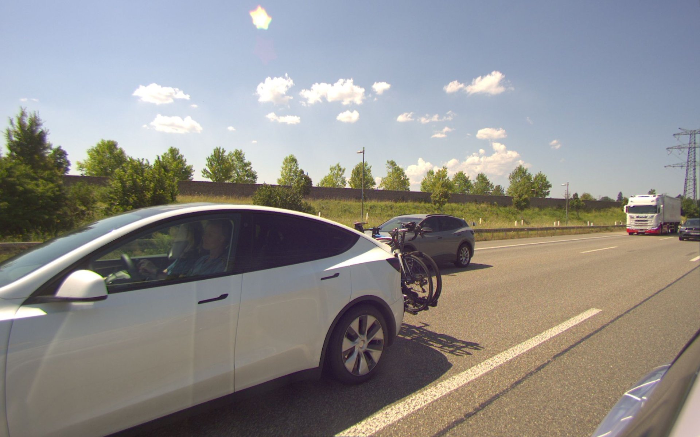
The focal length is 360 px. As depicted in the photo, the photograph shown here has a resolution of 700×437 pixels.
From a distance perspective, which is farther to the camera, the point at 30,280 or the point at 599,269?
the point at 599,269

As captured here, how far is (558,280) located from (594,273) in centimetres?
213

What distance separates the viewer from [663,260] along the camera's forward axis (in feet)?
41.3

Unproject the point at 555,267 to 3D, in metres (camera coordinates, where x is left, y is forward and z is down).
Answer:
(-6.40, 11.00, 1.55)

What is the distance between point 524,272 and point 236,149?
6412cm

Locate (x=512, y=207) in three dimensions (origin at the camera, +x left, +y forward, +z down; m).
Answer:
(-30.54, 66.01, -1.22)

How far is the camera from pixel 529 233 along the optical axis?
28892 mm

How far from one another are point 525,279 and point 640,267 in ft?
16.8

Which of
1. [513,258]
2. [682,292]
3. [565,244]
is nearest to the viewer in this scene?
[682,292]

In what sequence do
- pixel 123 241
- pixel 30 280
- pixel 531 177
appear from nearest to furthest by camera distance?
pixel 30 280, pixel 123 241, pixel 531 177

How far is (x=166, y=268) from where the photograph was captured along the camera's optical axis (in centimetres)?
375

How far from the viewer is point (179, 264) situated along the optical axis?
381 centimetres

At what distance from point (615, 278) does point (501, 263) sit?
3165 millimetres

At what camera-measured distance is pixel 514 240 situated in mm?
22873

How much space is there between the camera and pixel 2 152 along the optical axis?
1442 centimetres

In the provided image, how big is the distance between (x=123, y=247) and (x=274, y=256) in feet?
5.80

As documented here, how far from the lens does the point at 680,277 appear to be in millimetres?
9083

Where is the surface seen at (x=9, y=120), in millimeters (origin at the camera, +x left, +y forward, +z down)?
(13722, 14796, -3700)

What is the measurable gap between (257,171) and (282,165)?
623cm

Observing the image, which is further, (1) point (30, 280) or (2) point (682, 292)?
(2) point (682, 292)

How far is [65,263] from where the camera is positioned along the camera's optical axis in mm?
3028

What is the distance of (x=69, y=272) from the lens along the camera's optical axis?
8.51ft

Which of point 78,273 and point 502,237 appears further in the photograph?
point 502,237
